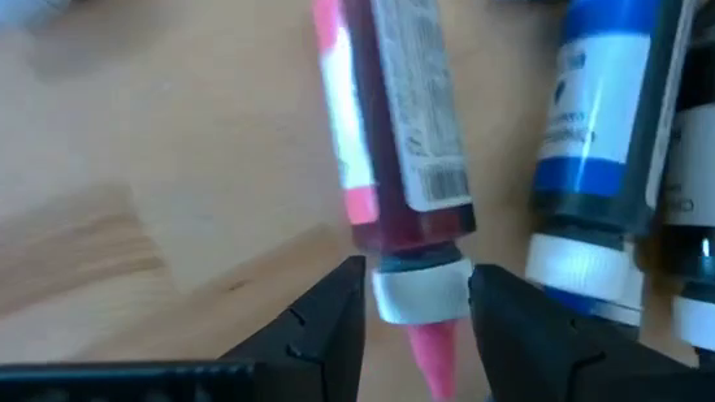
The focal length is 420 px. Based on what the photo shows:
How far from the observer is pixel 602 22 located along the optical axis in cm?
11.5

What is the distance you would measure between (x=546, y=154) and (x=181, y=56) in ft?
0.38

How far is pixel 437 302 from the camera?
10.8 cm

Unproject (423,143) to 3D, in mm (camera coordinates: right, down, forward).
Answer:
(17, -14, 106)

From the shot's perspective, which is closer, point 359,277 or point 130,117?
point 359,277

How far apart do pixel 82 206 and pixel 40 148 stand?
0.069 ft

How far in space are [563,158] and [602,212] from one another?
18 millimetres

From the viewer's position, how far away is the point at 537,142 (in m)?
0.14

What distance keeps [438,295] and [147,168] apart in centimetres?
9.6

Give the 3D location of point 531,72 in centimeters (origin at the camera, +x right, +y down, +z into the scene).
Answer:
(6.1, -4.5, 14.4)

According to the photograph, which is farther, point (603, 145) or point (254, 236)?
point (254, 236)

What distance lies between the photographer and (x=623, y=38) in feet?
0.37

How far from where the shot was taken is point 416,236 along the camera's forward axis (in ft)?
0.34

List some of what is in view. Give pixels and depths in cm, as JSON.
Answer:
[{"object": "pink-tipped red bottle", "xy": [399, 135], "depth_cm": 10.5}]

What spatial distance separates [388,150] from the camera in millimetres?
105

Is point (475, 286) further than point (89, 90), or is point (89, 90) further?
point (89, 90)

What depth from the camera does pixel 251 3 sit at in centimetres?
13.8

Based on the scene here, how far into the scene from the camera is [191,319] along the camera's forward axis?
0.13 metres
